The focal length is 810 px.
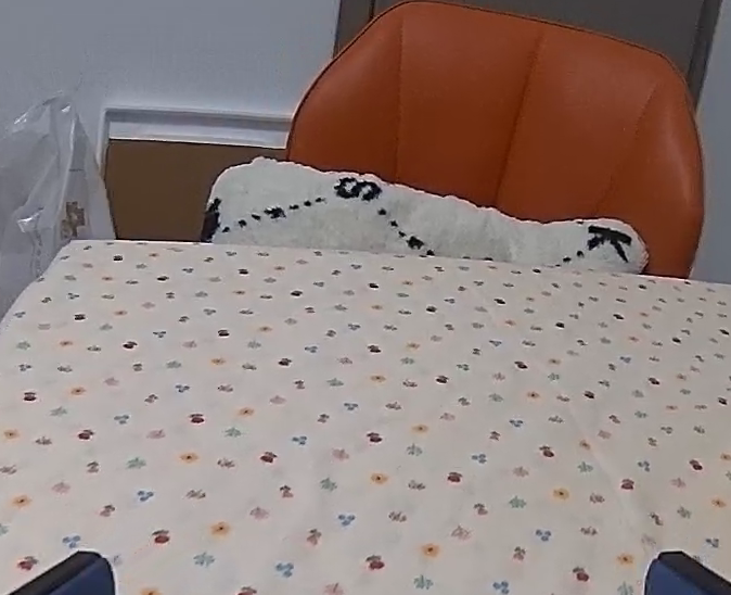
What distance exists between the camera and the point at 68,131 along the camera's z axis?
1510 millimetres

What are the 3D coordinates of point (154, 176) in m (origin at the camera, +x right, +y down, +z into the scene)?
(-0.455, -0.266, 1.697)

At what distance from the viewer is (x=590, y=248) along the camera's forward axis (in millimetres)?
820

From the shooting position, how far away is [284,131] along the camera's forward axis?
1749mm

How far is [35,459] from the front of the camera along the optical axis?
34.5 cm

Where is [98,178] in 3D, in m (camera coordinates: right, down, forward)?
(-0.559, -0.255, 1.622)

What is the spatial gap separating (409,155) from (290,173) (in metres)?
0.150

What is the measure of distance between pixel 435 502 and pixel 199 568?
114 millimetres

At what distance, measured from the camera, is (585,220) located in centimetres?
89.6

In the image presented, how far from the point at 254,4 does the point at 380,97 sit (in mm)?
868

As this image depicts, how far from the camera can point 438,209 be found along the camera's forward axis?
2.828 ft

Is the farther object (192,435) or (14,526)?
(192,435)

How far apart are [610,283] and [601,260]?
0.202 m

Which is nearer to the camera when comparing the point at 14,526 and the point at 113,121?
the point at 14,526

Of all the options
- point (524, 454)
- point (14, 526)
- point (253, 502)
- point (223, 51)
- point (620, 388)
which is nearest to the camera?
point (14, 526)

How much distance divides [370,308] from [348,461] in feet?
0.535

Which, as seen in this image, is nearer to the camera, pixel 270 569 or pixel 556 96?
pixel 270 569

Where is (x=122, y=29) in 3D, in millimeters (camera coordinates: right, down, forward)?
(-525, -585, 1630)

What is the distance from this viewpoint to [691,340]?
54.7 centimetres

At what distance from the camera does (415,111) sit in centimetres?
93.2

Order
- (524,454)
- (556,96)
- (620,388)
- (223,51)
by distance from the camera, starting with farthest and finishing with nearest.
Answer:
1. (223,51)
2. (556,96)
3. (620,388)
4. (524,454)

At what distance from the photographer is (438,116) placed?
0.933 metres

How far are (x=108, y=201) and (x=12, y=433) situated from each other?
1.395 metres
